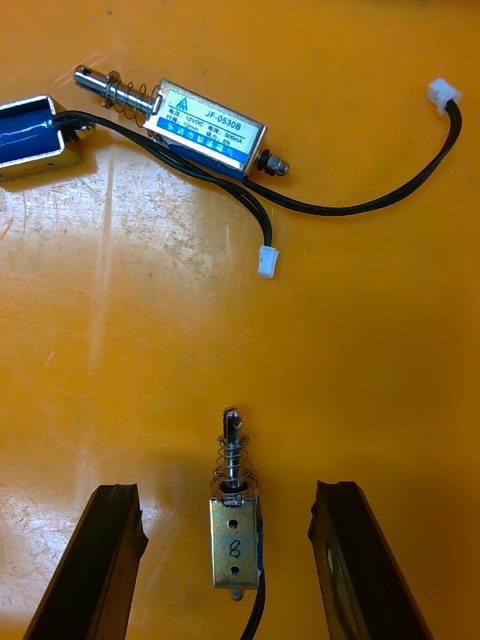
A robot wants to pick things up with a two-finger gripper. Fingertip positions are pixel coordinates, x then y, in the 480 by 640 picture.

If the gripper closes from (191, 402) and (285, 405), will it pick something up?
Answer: No

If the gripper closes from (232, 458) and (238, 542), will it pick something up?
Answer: No

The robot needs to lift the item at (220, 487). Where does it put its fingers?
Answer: [[176, 489], [293, 488]]

